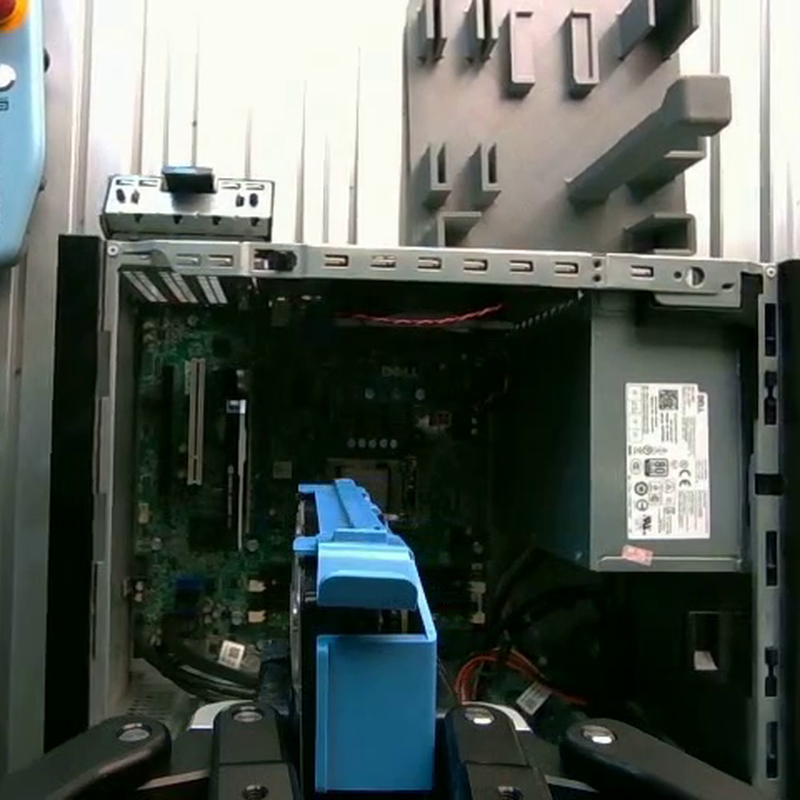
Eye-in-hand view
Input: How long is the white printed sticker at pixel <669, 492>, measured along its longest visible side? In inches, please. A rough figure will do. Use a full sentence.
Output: In the real world, the longest dimension of the white printed sticker at pixel <669, 492> is about 3in.
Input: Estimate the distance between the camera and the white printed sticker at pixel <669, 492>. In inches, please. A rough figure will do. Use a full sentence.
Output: The range from the camera to the white printed sticker at pixel <669, 492> is 13in.
